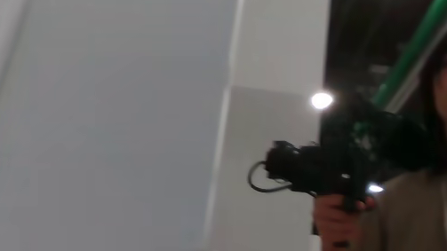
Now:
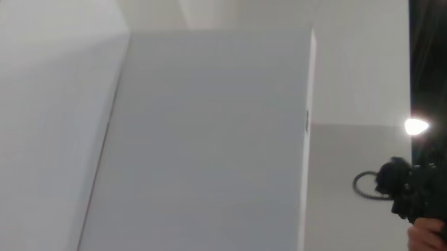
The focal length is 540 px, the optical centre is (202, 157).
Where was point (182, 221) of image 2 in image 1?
[86, 174]
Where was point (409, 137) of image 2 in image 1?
[316, 110]
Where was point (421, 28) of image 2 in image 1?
[338, 4]
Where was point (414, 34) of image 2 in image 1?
[330, 9]
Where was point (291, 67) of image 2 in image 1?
[216, 21]
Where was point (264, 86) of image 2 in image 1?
[186, 37]
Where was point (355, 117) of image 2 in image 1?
[269, 83]
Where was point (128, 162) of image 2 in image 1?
[28, 105]
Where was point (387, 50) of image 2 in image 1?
[306, 20]
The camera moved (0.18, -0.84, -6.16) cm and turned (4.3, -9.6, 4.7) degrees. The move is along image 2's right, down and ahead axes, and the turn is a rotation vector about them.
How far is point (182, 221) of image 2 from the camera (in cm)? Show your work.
Same point in image 1: (86, 174)
Lens distortion: small
Without the rotation = (86, 174) rotated by (-4.3, 9.6, -4.7) degrees = (181, 220)
Shift in x = 181 - 182 = -1 px, too small to triangulate
Estimated depth ≈ 94.9 cm
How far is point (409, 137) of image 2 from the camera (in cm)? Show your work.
Same point in image 1: (316, 110)
Lens distortion: small
Without the rotation = (316, 110) rotated by (-4.3, 9.6, -4.7) degrees = (411, 136)
Shift in x = 411 - 409 = 2 px, too small to triangulate
Estimated depth ≈ 203.9 cm
